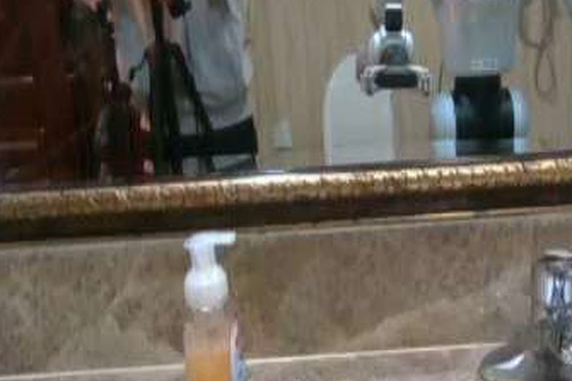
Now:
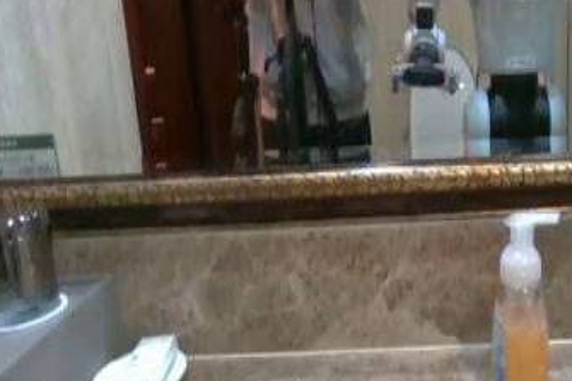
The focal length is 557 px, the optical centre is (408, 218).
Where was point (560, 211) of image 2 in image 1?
[280, 226]
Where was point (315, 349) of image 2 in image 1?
[41, 373]
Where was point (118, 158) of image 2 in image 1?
out of view
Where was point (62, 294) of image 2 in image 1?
out of view
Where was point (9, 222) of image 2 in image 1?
out of view
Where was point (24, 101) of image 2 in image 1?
out of view
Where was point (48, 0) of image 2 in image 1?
out of view
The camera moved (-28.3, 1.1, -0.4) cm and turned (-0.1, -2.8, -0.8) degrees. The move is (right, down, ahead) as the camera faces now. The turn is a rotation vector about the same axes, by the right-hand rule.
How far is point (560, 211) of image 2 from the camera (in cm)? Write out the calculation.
In image 1: (280, 226)
Lens distortion: small
With the camera's turn undone = (280, 226) rotated by (0.1, 2.8, 0.8) degrees = (308, 223)
Parallax in x = 308 − 560 = -252 px
Pixels from centre = 308 − 408 = -100 px
Depth = (focal length × move right − pixels from centre × move ahead) / parallax = (557 × (-28.3) − (-100) × (-0.4)) / (-252) = (-15763.1 − 40) / (-252) = -15803.1 / (-252) = 62.7 cm
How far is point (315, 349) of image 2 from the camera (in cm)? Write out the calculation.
In image 1: (41, 373)
Lens distortion: small, but non-square pixels can throw off triangulation
Estimated depth ≈ 66.5 cm
